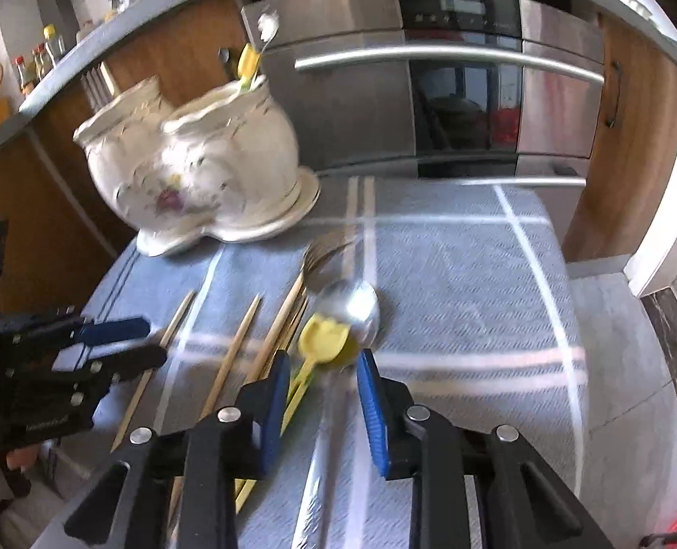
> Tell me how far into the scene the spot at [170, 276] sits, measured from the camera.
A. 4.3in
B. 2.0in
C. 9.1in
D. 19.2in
C
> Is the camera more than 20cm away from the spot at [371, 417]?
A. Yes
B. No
B
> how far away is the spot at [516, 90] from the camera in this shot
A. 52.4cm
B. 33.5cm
B
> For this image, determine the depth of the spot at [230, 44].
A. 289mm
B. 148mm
A
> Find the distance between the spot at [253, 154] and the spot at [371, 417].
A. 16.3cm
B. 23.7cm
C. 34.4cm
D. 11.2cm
A
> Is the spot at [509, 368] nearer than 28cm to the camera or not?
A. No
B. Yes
B
